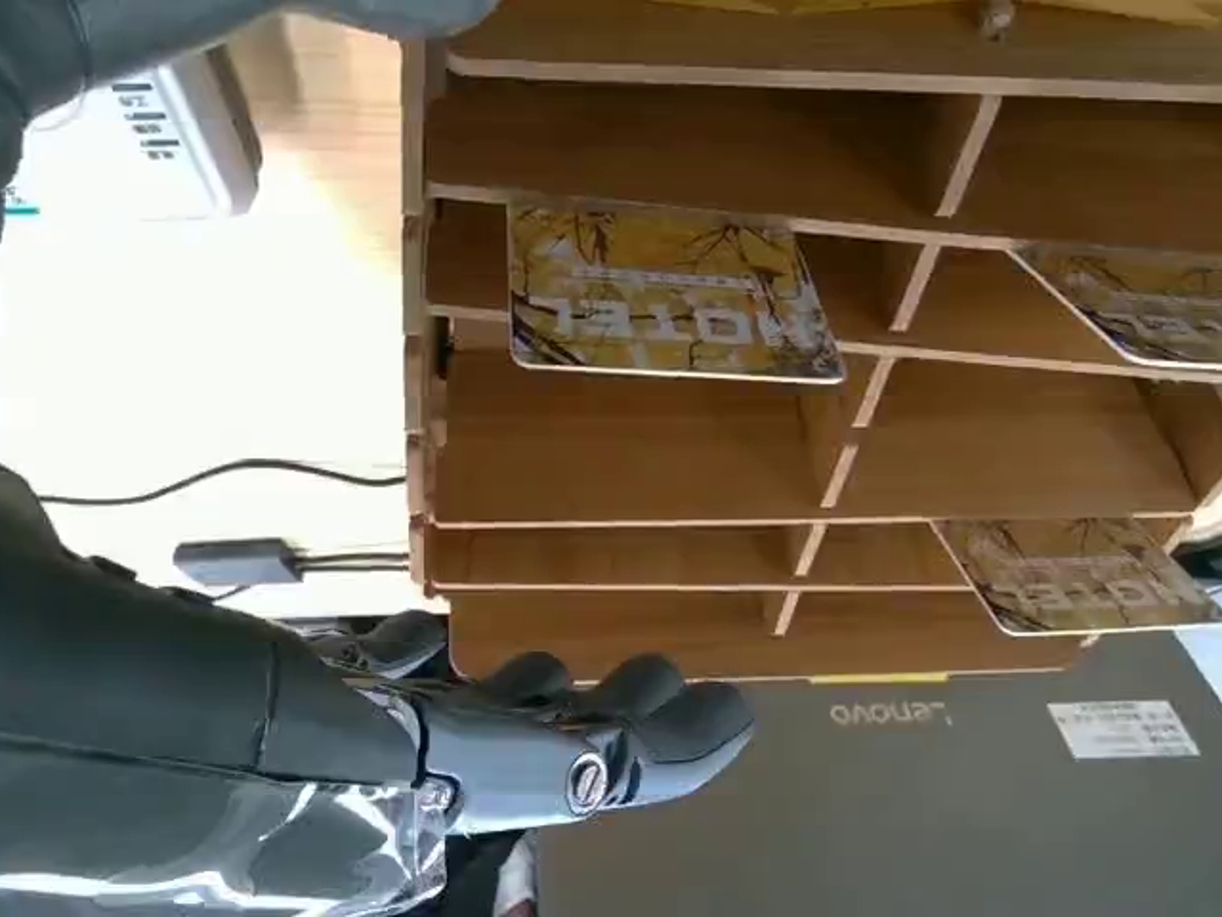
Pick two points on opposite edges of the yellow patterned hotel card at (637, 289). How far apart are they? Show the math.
Physical size ≈ 5.3 cm
Edges: (509, 282), (818, 299)
Size in pixels = √((818 − 509)² + (299 − 282)²) = 309 px
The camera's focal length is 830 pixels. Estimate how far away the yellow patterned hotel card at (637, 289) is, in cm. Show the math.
Distance = focal length × physical size / size in pixels = 830 × 5.3 / 309 = 14.2 cm
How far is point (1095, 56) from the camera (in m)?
0.14
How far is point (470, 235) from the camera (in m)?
0.17
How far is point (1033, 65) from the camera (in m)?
0.14
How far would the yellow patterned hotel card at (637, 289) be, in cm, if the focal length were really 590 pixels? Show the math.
Distance = focal length × physical size / size in pixels = 590 × 5.3 / 309 = 10.1 cm
